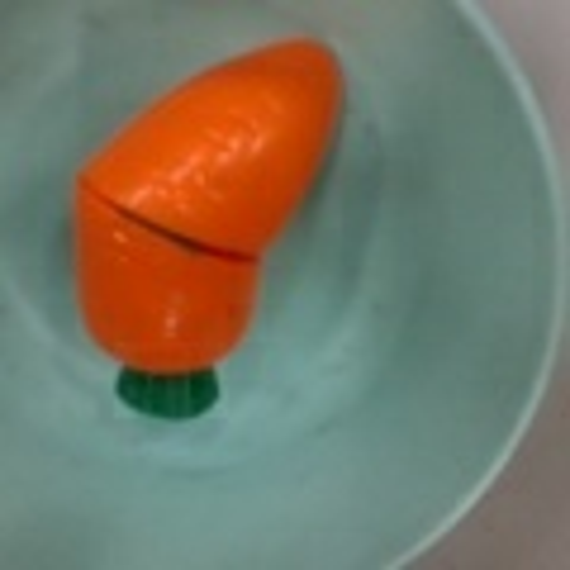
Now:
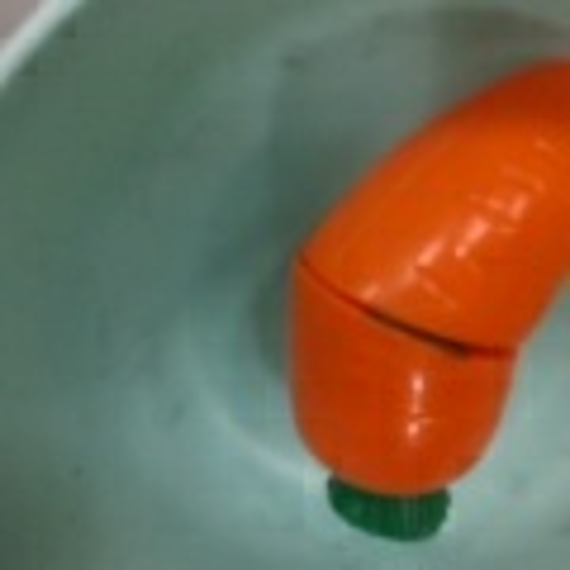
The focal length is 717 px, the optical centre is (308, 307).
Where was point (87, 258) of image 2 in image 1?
out of view
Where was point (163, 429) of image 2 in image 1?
out of view
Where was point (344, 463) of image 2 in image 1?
[115, 343]
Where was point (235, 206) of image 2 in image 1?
[45, 141]
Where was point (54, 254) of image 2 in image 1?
out of view
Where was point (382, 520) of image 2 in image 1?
[156, 399]
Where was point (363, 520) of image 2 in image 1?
[141, 400]
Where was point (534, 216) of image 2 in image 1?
[251, 147]
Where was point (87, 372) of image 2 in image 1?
out of view
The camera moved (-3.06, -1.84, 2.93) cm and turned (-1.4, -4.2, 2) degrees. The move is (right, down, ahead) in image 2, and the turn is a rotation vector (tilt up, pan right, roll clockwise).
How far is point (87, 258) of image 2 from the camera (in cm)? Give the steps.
Same point in image 1: out of view, so can't triangulate
Depth ≈ 10.8 cm
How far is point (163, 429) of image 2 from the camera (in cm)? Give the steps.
Same point in image 1: out of view, so can't triangulate
Depth ≈ 12.8 cm
